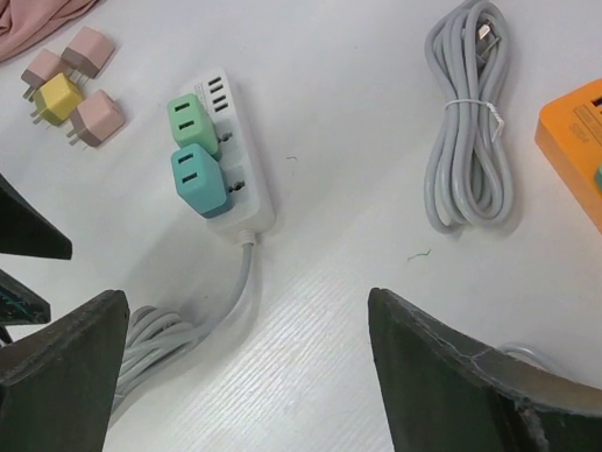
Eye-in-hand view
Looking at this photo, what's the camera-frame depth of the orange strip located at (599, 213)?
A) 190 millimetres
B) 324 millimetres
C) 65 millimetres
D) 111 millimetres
B
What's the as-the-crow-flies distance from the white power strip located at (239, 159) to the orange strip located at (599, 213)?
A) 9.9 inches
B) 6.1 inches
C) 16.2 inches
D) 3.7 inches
A
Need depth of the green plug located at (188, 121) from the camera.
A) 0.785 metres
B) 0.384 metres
B
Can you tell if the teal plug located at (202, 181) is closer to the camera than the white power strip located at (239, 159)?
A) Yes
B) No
A
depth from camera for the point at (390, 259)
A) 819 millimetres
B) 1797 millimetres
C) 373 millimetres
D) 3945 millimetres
C
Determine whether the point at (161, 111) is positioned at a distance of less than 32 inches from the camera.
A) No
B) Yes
B
